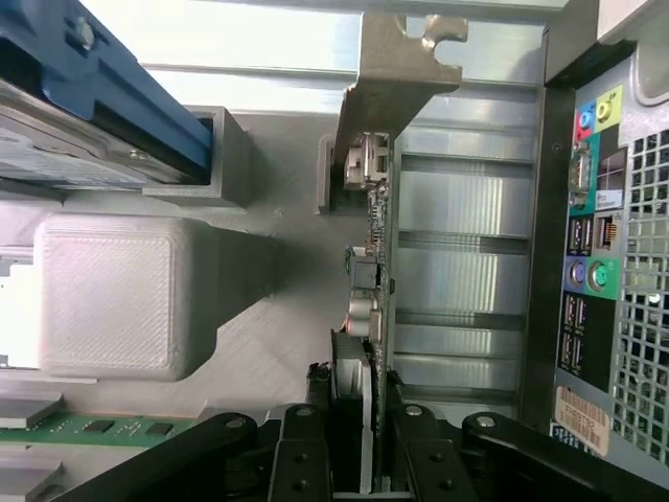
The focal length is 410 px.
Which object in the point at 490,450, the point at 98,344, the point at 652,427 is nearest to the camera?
the point at 98,344

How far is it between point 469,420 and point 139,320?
3.20 inches

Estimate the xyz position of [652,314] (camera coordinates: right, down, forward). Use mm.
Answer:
(110, 20, 140)

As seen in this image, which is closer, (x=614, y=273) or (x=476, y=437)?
(x=476, y=437)

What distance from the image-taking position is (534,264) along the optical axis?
0.196 metres

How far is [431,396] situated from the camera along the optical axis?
214mm

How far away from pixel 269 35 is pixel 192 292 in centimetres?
18.6

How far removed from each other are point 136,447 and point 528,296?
0.195 metres

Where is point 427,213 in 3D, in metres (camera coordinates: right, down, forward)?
(0.048, -0.022, 0.212)

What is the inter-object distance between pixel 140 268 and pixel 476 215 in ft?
0.591

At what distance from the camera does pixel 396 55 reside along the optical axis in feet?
0.301

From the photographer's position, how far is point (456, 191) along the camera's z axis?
21.2 centimetres

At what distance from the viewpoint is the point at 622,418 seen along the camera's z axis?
151 mm

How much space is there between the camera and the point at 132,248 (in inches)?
2.65

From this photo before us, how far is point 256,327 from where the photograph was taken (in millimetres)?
209

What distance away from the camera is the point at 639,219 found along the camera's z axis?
148mm

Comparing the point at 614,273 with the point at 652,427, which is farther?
the point at 614,273

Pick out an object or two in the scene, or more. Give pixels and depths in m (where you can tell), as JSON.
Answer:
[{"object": "black fan", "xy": [350, 366], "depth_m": 0.128}, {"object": "gpu", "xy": [378, 209]}]
